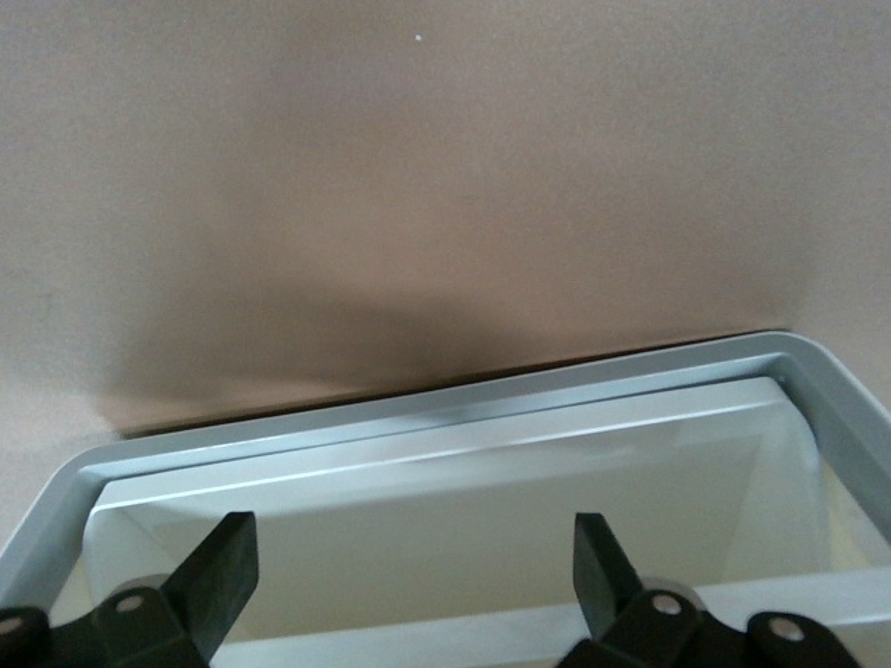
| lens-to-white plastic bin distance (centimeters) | 22.8 |
